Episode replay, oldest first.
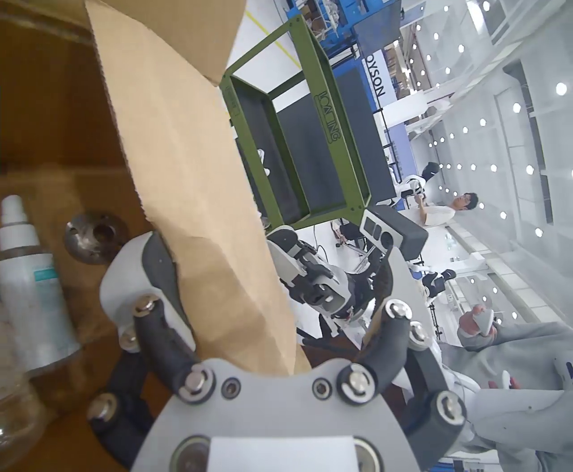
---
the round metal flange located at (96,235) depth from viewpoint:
21 centimeters.
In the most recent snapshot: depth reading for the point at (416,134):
582 centimeters.
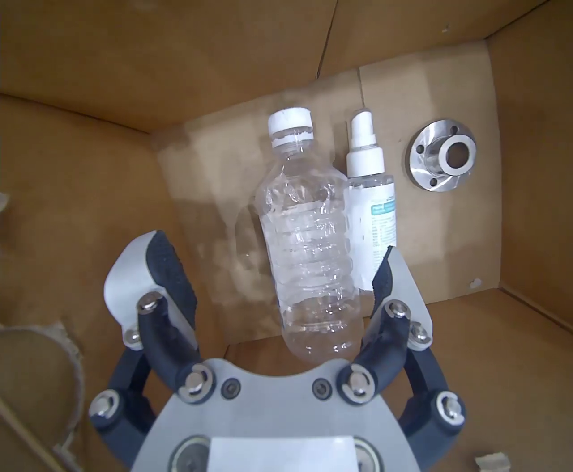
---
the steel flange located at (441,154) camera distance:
16 centimeters.
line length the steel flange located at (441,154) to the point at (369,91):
7 centimeters.
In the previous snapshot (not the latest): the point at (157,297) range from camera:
8 centimeters.
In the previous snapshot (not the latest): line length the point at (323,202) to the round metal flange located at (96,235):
118 centimeters.
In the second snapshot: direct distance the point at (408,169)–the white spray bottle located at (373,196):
5 centimeters.
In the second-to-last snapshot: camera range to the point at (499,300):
406 centimeters.
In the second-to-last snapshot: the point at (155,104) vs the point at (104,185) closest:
The point at (155,104).
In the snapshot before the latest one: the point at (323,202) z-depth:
128 centimeters.
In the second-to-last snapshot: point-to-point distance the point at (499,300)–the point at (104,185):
623 centimeters.
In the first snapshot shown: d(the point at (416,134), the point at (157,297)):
755 centimeters.
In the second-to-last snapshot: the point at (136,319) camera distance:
7 centimeters.
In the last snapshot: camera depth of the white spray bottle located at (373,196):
16 centimeters.
